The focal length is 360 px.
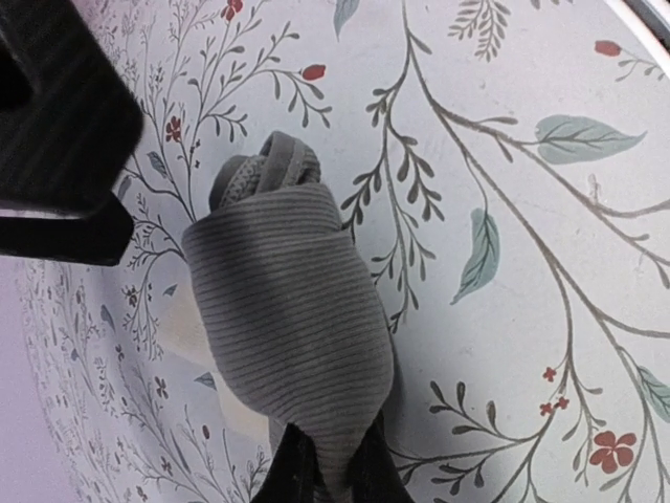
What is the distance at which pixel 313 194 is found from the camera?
8.5 centimetres

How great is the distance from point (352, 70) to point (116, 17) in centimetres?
27.7

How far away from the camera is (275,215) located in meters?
0.080

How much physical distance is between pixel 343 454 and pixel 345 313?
0.033 meters

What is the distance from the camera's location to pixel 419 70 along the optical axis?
0.105 m

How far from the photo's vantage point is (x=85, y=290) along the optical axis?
0.790ft

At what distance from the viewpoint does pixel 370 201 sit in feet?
0.376

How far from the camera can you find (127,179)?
199 millimetres

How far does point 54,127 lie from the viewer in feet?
0.100

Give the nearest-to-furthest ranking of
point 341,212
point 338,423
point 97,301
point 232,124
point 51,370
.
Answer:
point 338,423 < point 341,212 < point 232,124 < point 97,301 < point 51,370

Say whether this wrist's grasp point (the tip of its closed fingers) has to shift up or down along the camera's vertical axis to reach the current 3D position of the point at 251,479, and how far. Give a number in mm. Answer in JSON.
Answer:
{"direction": "down", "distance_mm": 61}

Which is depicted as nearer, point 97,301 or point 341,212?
point 341,212

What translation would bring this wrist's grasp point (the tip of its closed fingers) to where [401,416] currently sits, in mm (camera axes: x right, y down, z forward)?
(23, 5, 15)

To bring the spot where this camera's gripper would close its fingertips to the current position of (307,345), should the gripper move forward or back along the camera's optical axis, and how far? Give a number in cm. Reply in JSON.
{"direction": "back", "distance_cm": 1.8}

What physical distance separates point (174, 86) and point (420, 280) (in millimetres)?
168

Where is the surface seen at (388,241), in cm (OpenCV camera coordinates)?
(1.8, -0.2, 11.1)

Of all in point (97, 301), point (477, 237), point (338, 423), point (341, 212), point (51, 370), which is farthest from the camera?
point (51, 370)

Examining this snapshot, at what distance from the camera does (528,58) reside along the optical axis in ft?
0.284

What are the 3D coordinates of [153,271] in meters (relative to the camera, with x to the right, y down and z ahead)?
(-0.099, 0.014, 0.181)

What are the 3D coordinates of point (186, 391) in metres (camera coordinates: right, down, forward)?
(-0.077, 0.076, 0.168)

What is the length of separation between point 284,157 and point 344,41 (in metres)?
0.066

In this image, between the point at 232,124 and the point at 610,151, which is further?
the point at 232,124

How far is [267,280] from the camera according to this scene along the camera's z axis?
3.03 inches

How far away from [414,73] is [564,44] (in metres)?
0.051

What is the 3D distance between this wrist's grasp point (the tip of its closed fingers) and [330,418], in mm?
24

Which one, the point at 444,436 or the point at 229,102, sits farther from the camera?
the point at 229,102

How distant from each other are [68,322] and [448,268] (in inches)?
13.28
